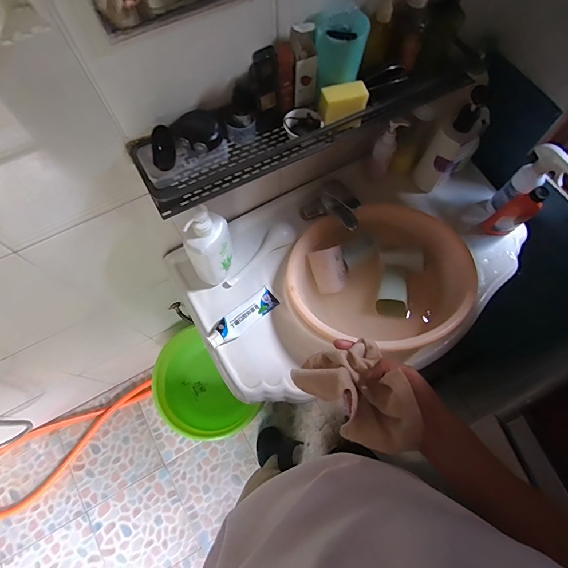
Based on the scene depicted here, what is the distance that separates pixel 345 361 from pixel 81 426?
1396mm

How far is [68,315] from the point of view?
45.32 inches

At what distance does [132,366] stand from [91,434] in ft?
1.203

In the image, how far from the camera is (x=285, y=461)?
1.417 meters

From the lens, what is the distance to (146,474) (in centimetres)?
139.9

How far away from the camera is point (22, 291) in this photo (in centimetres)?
104.5

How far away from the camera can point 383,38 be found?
581 millimetres

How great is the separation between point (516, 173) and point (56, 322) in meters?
1.271

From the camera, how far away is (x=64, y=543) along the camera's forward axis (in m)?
1.350

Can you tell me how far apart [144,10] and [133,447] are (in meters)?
1.434

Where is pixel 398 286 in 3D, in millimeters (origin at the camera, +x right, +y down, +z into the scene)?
(244, 4, 796)

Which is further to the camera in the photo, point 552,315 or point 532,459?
point 552,315

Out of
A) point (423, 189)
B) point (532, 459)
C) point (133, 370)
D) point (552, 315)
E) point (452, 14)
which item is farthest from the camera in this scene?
point (133, 370)

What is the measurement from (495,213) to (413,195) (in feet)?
0.602

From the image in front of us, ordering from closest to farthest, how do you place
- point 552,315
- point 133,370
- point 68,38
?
point 68,38
point 552,315
point 133,370

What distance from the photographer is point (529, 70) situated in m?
0.762

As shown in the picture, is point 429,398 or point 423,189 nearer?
point 429,398

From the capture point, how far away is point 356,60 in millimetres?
552

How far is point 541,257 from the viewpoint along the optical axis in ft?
3.252

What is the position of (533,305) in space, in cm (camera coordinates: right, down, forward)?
(74.8, 6.4, 111.8)

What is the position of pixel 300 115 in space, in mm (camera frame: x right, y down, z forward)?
(26, -271, 599)

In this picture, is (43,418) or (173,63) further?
(43,418)

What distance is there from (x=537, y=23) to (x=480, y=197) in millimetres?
353
